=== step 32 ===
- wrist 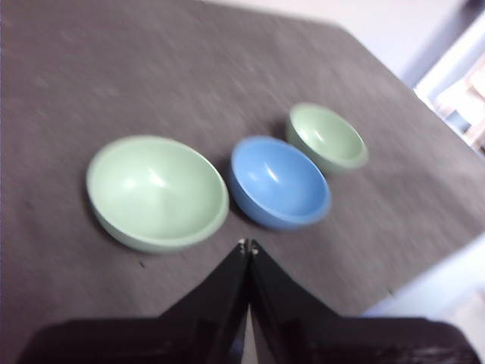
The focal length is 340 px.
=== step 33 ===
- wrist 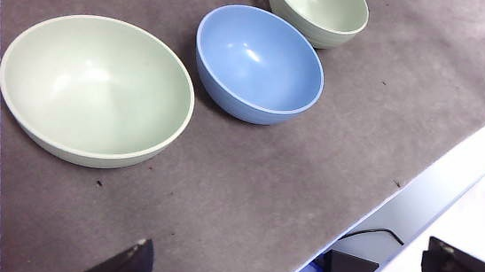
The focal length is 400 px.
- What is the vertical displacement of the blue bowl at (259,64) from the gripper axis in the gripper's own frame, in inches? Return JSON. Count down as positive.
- {"down_in": -0.9}
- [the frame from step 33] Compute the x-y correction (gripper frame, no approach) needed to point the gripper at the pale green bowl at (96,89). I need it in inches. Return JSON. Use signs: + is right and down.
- {"right_in": -6.8, "down_in": -0.5}
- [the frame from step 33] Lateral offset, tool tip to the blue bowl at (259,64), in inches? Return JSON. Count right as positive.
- {"right_in": -1.4}
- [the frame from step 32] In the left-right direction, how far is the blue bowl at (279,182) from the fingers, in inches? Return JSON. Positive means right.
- {"right_in": 1.8}
